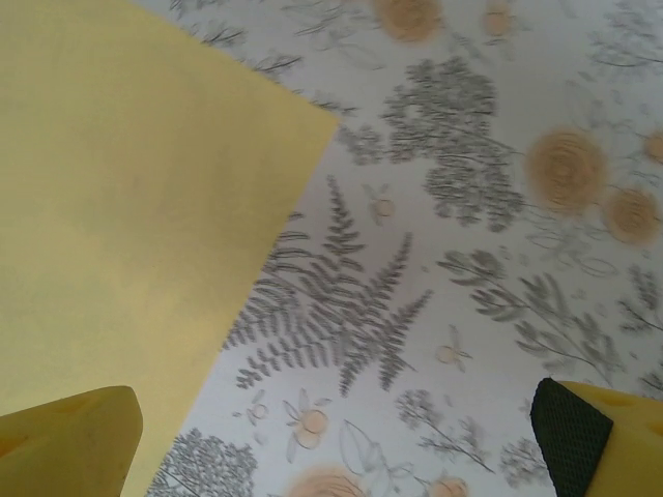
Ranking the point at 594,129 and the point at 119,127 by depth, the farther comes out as the point at 594,129.
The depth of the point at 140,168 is 0.169 meters.
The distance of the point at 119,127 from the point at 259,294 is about 0.091 meters.
